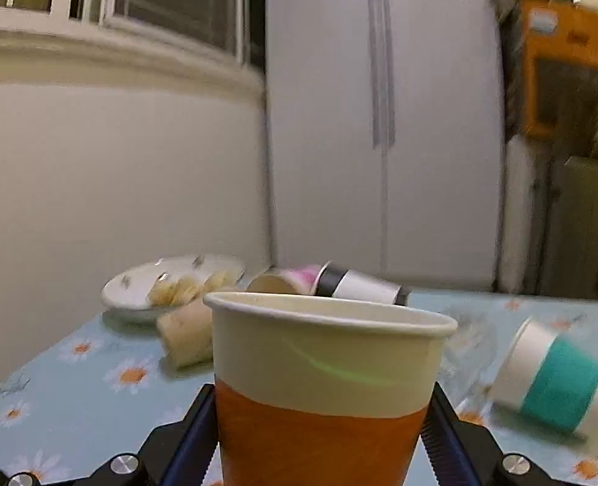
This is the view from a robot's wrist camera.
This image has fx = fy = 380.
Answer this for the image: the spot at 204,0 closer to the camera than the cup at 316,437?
no
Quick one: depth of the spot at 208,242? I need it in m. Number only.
1.273
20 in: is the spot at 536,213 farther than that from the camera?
yes
